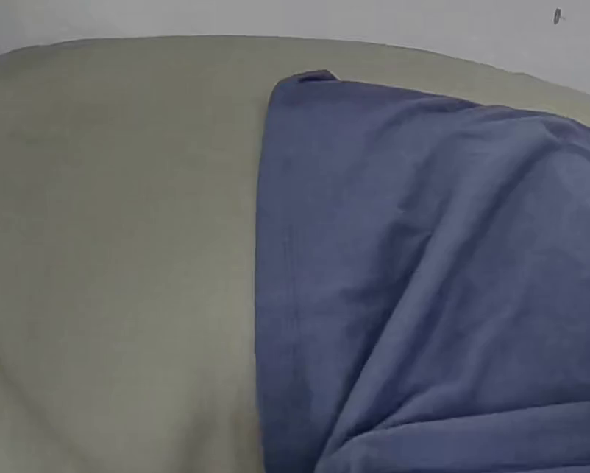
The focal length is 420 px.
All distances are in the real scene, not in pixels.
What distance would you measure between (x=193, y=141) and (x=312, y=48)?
21.12 inches

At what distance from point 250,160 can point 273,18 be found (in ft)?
2.456

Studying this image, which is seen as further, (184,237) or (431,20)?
(431,20)

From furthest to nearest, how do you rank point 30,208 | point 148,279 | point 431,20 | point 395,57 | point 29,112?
point 431,20 > point 395,57 > point 29,112 > point 30,208 > point 148,279

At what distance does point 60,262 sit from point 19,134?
0.256 meters

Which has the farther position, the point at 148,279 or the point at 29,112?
the point at 29,112

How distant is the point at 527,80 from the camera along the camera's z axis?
2.714ft

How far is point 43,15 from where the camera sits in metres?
0.879

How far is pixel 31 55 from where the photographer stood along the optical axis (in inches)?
31.82

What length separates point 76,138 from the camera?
0.363 m

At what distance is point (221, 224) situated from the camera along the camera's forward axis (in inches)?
10.07

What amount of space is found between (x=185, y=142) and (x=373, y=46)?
692 mm

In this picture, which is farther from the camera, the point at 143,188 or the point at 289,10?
the point at 289,10

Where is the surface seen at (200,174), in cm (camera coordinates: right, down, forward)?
(-7.0, -4.7, 30.5)

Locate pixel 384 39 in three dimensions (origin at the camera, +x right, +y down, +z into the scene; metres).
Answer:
(0.199, -0.487, 0.943)

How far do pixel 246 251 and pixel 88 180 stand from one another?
0.153 meters

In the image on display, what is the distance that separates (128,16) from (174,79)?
1.863 ft

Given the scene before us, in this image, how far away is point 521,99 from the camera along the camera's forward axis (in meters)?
0.629

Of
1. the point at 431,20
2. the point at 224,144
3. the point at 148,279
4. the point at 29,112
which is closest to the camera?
the point at 148,279

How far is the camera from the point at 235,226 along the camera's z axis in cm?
25.5

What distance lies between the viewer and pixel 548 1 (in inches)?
33.15

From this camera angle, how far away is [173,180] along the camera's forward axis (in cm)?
29.6

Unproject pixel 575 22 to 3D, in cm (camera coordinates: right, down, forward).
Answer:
(70.3, -61.5, 86.2)
